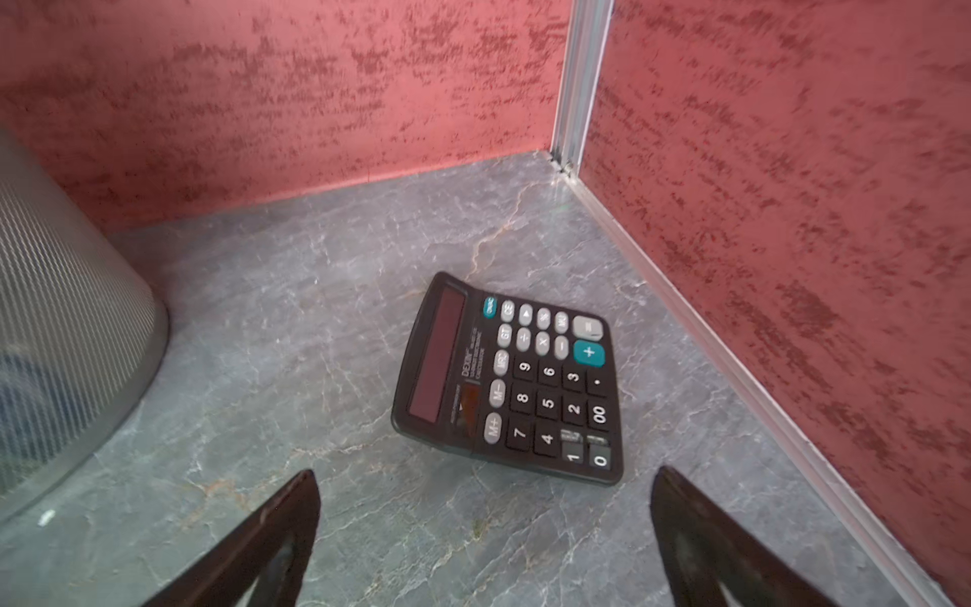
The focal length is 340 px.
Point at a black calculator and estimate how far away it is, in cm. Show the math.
Pixel: (507, 380)
Edge pixels: (405, 350), (619, 410)
Size in pixels = sqrt((619 - 405)^2 + (410 - 350)^2) = 222 px
True size ≈ 14.6 cm
Depth = focal length * true size / size in pixels = 340 * 14.6 / 222 = 22.4 cm
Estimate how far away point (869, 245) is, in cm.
21.0
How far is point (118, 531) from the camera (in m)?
0.198
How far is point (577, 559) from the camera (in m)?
0.188
